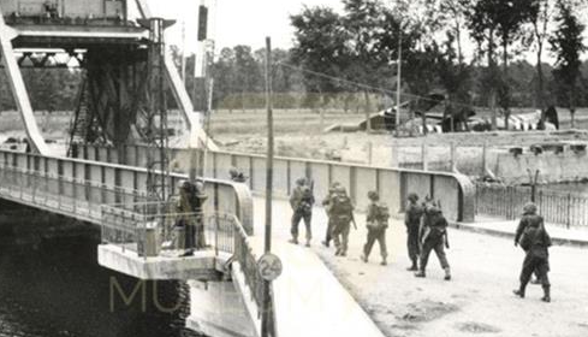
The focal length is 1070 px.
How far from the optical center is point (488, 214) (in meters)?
30.4

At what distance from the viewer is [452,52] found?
61869mm

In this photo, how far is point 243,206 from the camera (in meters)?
22.0

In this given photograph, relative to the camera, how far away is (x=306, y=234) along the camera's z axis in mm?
23532

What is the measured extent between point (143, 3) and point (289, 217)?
60.0ft

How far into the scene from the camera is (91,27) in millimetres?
40209

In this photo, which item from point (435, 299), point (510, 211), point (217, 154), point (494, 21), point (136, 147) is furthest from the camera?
point (494, 21)

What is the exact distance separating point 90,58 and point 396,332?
3201cm

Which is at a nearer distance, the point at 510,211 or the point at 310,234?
the point at 310,234

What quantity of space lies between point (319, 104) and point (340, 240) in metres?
48.1

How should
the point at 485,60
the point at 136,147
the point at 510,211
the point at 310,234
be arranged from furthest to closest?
1. the point at 485,60
2. the point at 136,147
3. the point at 510,211
4. the point at 310,234

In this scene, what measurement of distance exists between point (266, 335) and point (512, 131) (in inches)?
2110

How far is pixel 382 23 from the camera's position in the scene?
61.8 metres

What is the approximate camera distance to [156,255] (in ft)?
65.4

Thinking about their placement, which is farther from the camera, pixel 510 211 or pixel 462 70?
pixel 462 70

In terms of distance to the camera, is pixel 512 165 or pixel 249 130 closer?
pixel 512 165

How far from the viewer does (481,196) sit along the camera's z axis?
4323cm

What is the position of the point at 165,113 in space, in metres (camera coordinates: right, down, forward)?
(-2.82, -1.20, 23.61)

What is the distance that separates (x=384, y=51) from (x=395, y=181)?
35618 millimetres

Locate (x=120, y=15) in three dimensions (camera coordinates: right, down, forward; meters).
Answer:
(-7.15, -6.34, 44.44)

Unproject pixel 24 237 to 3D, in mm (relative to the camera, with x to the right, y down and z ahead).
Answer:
(-10336, 2652, 41431)

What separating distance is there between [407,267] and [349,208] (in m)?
1.86

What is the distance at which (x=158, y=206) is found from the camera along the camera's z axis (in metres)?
22.9
